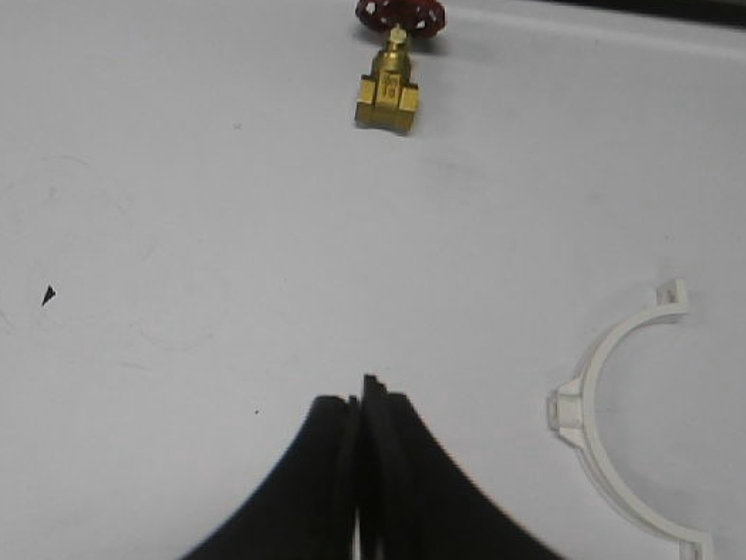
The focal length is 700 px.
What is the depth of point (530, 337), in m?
0.380
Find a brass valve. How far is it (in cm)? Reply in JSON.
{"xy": [390, 98], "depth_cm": 39.8}
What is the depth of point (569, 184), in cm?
41.5
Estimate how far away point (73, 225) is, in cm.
37.5
